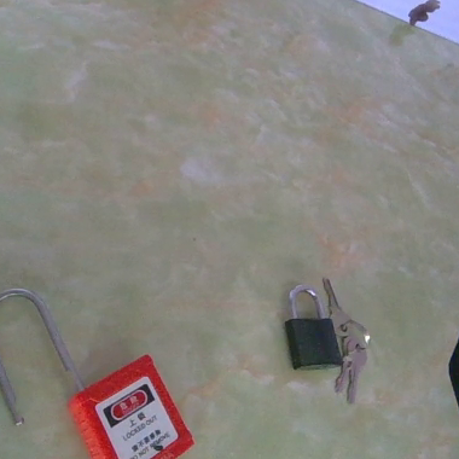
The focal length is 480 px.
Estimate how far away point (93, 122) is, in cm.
30.8
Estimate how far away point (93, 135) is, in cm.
30.3
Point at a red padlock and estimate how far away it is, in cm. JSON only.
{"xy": [128, 420], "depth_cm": 20.4}
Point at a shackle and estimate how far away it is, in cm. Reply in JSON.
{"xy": [27, 294], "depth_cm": 23.2}
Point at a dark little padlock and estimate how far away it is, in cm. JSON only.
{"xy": [313, 348], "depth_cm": 27.8}
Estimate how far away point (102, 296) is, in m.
0.250
